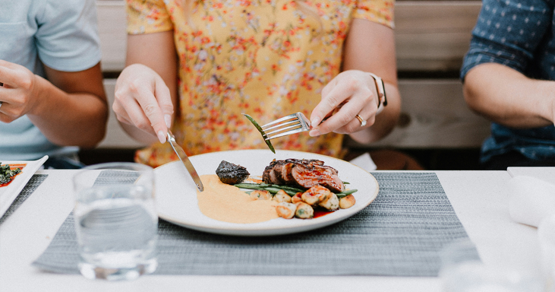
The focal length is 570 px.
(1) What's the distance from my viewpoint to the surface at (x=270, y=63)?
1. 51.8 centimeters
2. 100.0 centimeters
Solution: 2
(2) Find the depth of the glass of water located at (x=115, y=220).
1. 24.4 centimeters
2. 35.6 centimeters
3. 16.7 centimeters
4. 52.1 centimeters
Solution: 4
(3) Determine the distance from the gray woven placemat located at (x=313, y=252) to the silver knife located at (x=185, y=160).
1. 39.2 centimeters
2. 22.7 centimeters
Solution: 2
